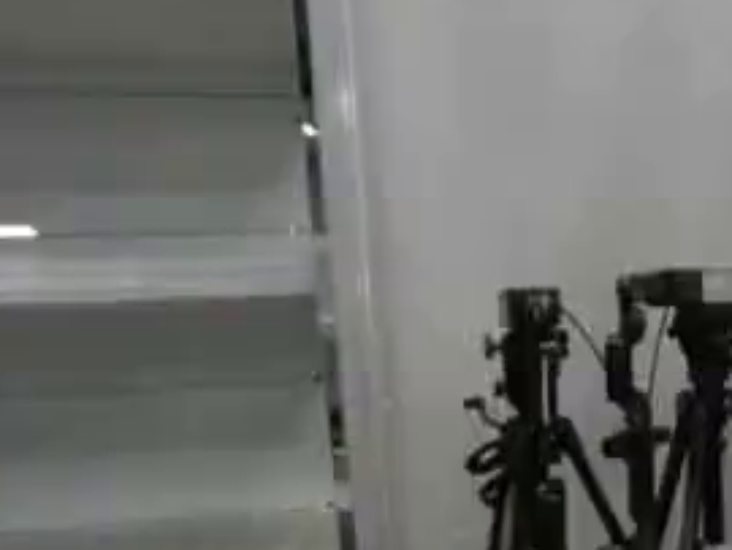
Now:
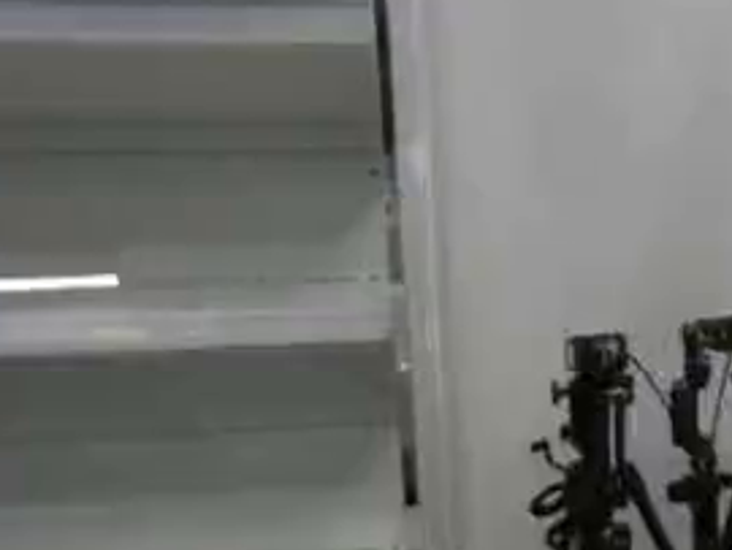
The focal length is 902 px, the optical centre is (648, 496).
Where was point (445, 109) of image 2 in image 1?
[373, 54]
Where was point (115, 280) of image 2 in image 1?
[30, 230]
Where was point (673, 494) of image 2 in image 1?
[608, 449]
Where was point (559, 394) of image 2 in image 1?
[493, 349]
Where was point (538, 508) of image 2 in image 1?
[474, 464]
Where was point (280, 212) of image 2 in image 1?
[200, 160]
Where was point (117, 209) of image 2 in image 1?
[24, 154]
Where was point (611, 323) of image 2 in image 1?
[544, 277]
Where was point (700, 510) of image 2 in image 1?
[636, 465]
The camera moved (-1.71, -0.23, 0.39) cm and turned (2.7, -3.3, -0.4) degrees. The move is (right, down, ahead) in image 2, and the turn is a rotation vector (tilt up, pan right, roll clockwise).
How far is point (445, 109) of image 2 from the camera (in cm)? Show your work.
Match in image 1: (373, 54)
Lens distortion: small
Without the rotation = (373, 54) rotated by (-2.7, 3.3, 0.4) degrees = (437, 110)
Shift in x = 437 - 445 = -8 px, too small to triangulate
Depth ≈ 158.9 cm
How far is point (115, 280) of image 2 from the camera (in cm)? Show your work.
Match in image 1: (30, 230)
Lens distortion: too large to triangulate
Depth ≈ 137.5 cm
